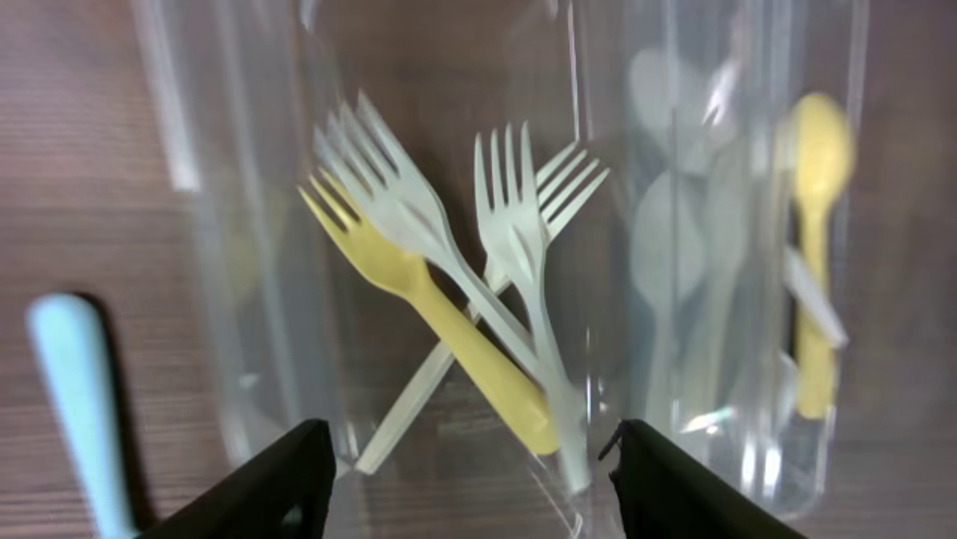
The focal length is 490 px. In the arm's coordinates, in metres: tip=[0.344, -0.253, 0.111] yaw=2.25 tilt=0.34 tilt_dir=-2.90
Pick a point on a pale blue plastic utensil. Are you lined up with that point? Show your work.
Pale blue plastic utensil: pixel (65, 327)
Spot straight below the gripper: (437, 309)
Error right in the picture ≈ -0.145 m
Error up in the picture ≈ -0.004 m
Picture right, in the arm's axes = (cos(yaw), sin(yaw)) = (cos(2.25), sin(2.25)) = (-0.628, 0.778)
Picture up, in the arm's axes = (-sin(yaw), cos(yaw)) = (-0.778, -0.628)
Move = error right * picture right + error up * picture up = -0.145 * (-0.628, 0.778) + (-0.004) * (-0.778, -0.628) = (0.094, -0.110) m
New position = tip + move = (0.344, -0.253) + (0.094, -0.110) = (0.438, -0.363) m
Distance to move = sqrt(0.094^2 + (-0.110)^2) = 0.145 m
Lined up (within 0.02 m)? 0.145 >= 0.02, so no
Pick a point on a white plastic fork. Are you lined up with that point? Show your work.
White plastic fork: pixel (510, 217)
Spot straight below the gripper: (437, 309)
Error right in the picture ≈ 0.032 m
Error up in the picture ≈ 0.038 m
Picture right, in the arm's axes = (cos(yaw), sin(yaw)) = (cos(2.25), sin(2.25)) = (-0.628, 0.778)
Picture up, in the arm's axes = (-sin(yaw), cos(yaw)) = (-0.778, -0.628)
Move = error right * picture right + error up * picture up = 0.032 * (-0.628, 0.778) + 0.038 * (-0.778, -0.628) = (-0.050, 0.001) m
New position = tip + move = (0.344, -0.253) + (-0.050, 0.001) = (0.294, -0.252) m
Distance to move = sqrt((-0.050)^2 + 0.001^2) = 0.050 m
Lined up (within 0.02 m)? 0.050 >= 0.02, so no
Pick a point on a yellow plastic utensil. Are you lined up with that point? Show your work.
Yellow plastic utensil: pixel (394, 268)
Spot straight below the gripper: (437, 309)
Error right in the picture ≈ -0.018 m
Error up in the picture ≈ 0.017 m
Picture right, in the arm's axes = (cos(yaw), sin(yaw)) = (cos(2.25), sin(2.25)) = (-0.628, 0.778)
Picture up, in the arm's axes = (-sin(yaw), cos(yaw)) = (-0.778, -0.628)
Move = error right * picture right + error up * picture up = -0.018 * (-0.628, 0.778) + 0.017 * (-0.778, -0.628) = (-0.002, -0.025) m
New position = tip + move = (0.344, -0.253) + (-0.002, -0.025) = (0.342, -0.278) m
Distance to move = sqrt((-0.002)^2 + (-0.025)^2) = 0.025 m
Lined up (within 0.02 m)? 0.025 >= 0.02, so no
